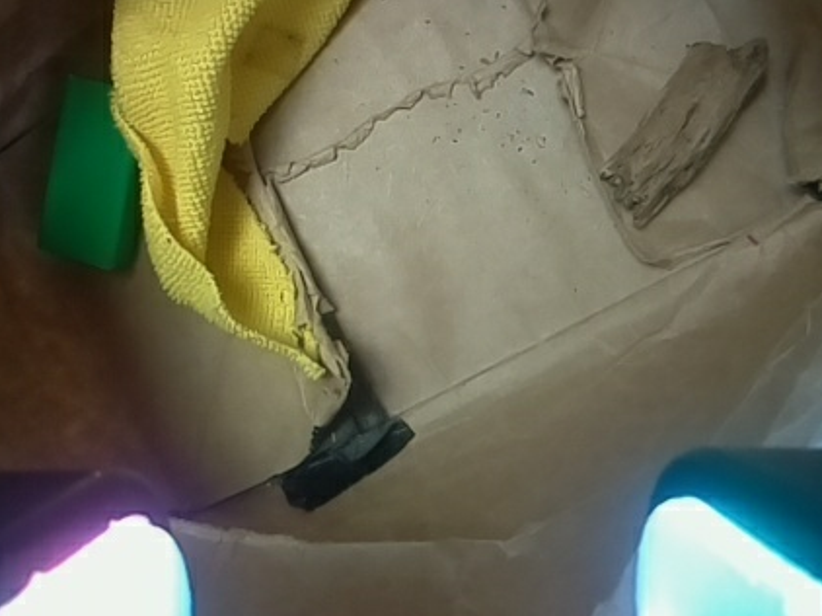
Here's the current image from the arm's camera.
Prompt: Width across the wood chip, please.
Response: 0.024 m

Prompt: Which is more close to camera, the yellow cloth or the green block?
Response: The yellow cloth

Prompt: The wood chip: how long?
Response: 0.065 m

